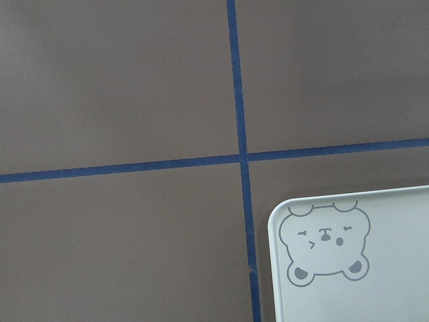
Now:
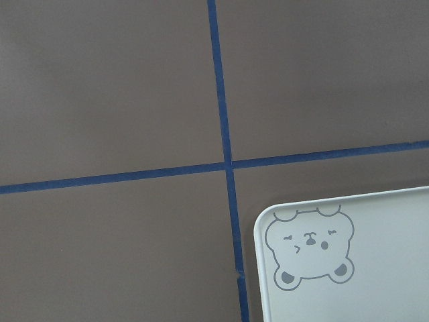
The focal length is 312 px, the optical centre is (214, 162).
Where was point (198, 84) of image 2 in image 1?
[214, 73]
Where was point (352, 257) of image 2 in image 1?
[367, 254]
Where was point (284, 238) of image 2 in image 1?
[298, 233]
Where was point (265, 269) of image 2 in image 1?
[278, 264]
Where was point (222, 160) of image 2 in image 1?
[237, 152]
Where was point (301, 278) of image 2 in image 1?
[315, 274]
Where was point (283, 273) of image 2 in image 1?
[297, 269]
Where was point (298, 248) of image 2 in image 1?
[312, 244]
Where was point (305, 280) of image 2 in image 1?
[319, 277]
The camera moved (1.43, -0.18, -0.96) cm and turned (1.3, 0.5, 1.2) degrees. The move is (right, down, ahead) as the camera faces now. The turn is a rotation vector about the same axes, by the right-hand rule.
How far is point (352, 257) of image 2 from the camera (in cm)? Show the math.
In image 1: (367, 254)
Lens distortion: small
Without the rotation = (367, 254) rotated by (-1.3, -0.5, -1.2) degrees = (367, 258)
Shift in x = 367 - 352 = 15 px
Pixels from centre = 367 - 214 = 153 px
Depth = (focal length · move right - pixels from centre · move ahead) / shift = (312 · 1.43 - 153 · (-0.96)) / 15 = (446.16 - (-146.88)) / 15 = 593.04 / 15 = 39.5 cm
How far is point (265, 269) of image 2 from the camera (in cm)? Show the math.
In image 1: (278, 264)
Lens distortion: small
Without the rotation = (278, 264) rotated by (-1.3, -0.5, -1.2) degrees = (278, 270)
Shift in x = 278 - 265 = 13 px
Pixels from centre = 278 - 214 = 64 px
Depth = (focal length · move right - pixels from centre · move ahead) / shift = (312 · 1.43 - 64 · (-0.96)) / 13 = (446.16 - (-61.44)) / 13 = 507.6 / 13 = 39.0 cm
